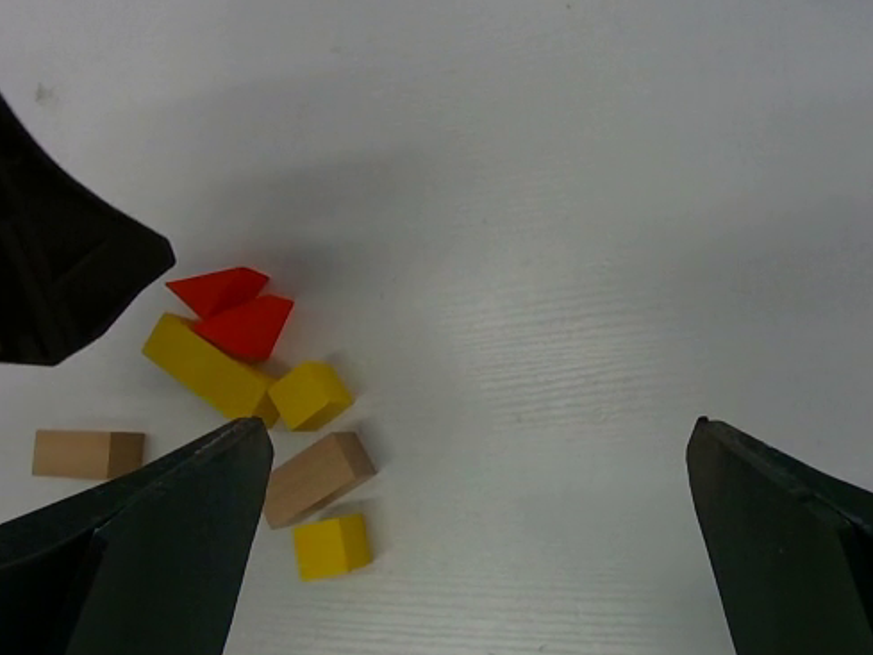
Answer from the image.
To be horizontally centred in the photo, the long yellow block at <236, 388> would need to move right.
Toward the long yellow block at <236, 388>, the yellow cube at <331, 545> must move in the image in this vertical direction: up.
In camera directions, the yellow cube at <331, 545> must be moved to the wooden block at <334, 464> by 0.1 cm right, 3.5 cm up and 0.5 cm forward.
